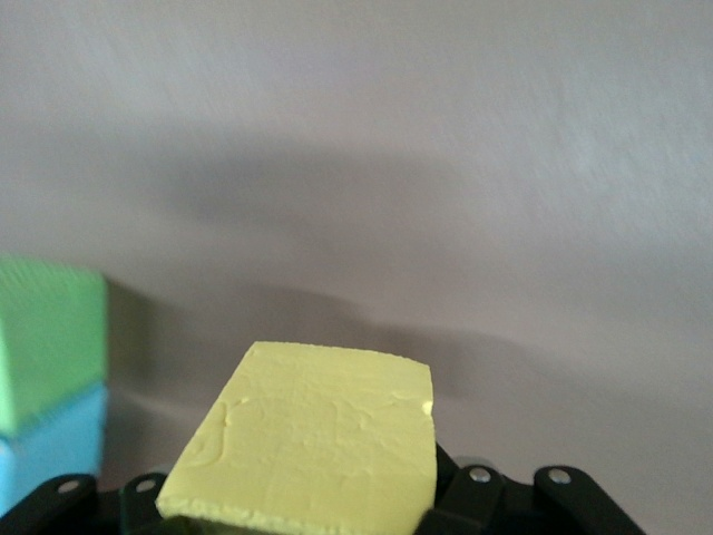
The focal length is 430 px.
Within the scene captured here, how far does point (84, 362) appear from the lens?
0.227 meters

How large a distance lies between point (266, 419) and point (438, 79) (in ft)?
0.485

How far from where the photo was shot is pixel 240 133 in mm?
198

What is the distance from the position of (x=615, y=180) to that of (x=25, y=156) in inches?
11.04

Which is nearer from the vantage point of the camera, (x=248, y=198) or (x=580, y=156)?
(x=580, y=156)

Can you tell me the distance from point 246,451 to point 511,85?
0.541ft

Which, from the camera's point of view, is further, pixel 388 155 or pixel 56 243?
pixel 56 243

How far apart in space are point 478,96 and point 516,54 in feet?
0.069

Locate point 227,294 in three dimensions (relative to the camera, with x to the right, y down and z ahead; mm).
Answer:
(-67, 13, 219)

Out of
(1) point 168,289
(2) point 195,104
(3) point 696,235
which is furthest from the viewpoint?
(1) point 168,289

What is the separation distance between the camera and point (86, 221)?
0.726 feet

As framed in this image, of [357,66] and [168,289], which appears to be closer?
[357,66]

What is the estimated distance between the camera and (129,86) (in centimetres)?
20.2

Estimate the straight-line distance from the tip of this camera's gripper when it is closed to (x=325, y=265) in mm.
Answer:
75

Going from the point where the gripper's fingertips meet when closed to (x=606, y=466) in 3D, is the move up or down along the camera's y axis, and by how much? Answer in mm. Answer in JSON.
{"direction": "down", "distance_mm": 36}

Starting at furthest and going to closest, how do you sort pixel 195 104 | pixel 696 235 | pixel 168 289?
1. pixel 168 289
2. pixel 195 104
3. pixel 696 235

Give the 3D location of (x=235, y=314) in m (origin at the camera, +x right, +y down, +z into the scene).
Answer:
(-0.063, 0.023, 0.221)

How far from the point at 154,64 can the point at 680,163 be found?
23.0 centimetres

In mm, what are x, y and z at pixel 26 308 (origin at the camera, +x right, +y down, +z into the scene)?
(-144, 17, 185)

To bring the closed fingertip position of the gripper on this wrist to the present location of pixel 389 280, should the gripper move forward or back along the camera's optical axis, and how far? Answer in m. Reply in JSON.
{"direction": "forward", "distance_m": 0.039}

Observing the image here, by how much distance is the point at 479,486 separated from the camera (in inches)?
4.15

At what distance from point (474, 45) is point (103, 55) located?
6.65 inches

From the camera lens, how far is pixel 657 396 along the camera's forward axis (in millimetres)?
194

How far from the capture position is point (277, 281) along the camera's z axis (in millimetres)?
212

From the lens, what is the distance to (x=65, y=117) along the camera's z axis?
0.210 m

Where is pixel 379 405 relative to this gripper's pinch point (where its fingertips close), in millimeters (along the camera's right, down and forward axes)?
(16, -24, -51)

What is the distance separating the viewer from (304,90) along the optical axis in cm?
18.9
